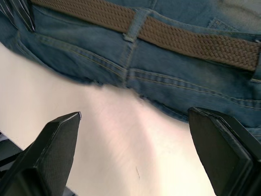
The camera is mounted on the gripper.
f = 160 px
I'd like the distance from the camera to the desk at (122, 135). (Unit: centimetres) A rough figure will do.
Around 19 centimetres.
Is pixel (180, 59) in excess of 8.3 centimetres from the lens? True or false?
True
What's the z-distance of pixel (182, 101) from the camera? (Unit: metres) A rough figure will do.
The depth is 0.17 metres.
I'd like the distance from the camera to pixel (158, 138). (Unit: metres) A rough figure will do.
Maybe 0.19 metres.
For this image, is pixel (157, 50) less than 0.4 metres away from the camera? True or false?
True
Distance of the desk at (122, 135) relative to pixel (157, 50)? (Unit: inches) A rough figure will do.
It comes to 4 inches.
